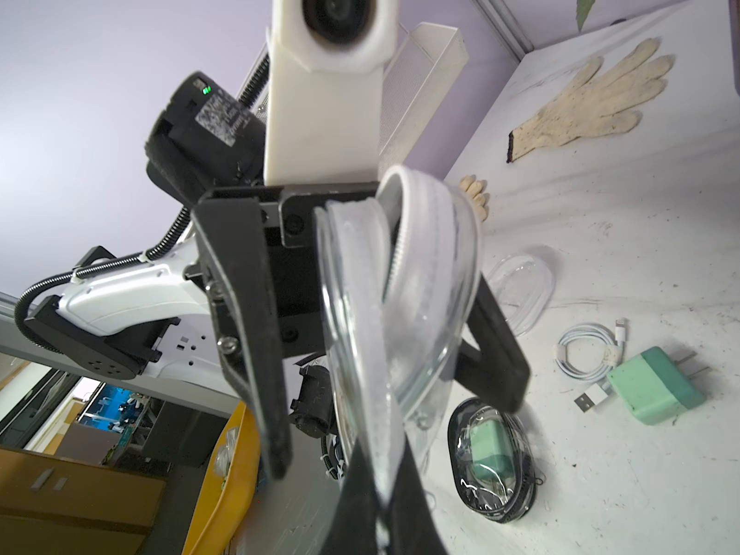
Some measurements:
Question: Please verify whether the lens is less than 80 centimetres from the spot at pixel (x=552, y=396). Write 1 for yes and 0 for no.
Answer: 1

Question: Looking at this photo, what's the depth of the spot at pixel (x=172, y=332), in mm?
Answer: I'd estimate 401 millimetres.

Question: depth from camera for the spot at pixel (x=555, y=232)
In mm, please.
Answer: Maybe 407 millimetres.

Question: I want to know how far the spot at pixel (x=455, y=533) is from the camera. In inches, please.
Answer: Close to 13 inches.

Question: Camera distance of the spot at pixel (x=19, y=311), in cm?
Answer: 31 centimetres or so.

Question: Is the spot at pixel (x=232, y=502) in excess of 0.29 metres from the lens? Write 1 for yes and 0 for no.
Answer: 1

